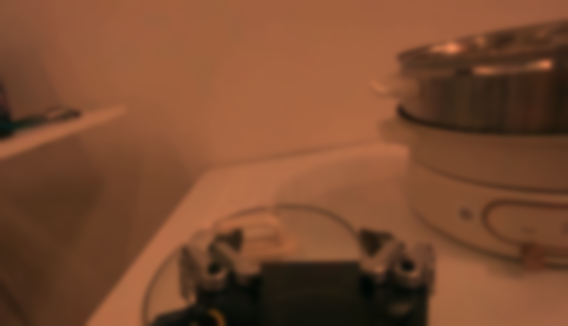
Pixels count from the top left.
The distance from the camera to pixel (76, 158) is 78.2 centimetres.
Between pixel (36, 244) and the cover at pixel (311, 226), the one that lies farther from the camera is pixel (36, 244).
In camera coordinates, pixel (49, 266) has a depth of 93.0 centimetres.
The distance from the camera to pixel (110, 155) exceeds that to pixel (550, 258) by 49.1 centimetres.
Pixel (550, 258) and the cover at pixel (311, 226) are 27.3 centimetres apart.
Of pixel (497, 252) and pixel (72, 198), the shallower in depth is pixel (497, 252).
